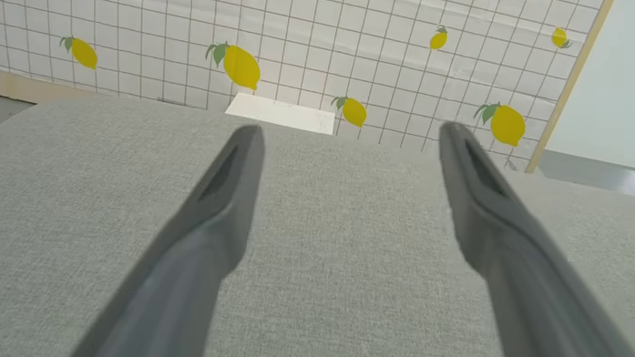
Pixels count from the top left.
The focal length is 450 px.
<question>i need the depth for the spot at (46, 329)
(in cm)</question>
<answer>About 23.3 centimetres from the camera.</answer>
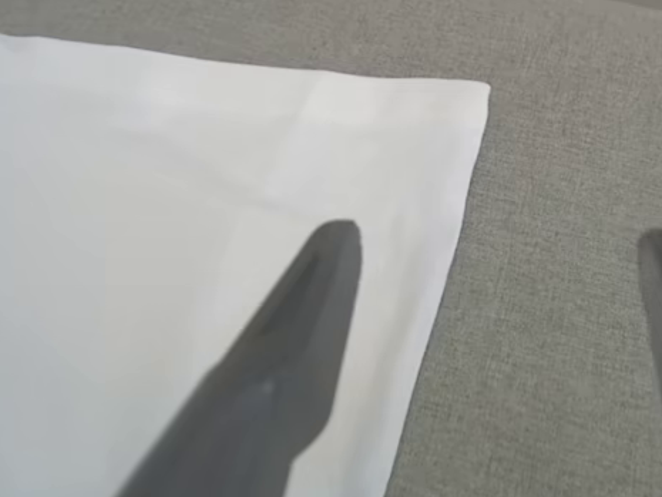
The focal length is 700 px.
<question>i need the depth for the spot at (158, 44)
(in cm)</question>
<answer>About 27.5 centimetres from the camera.</answer>
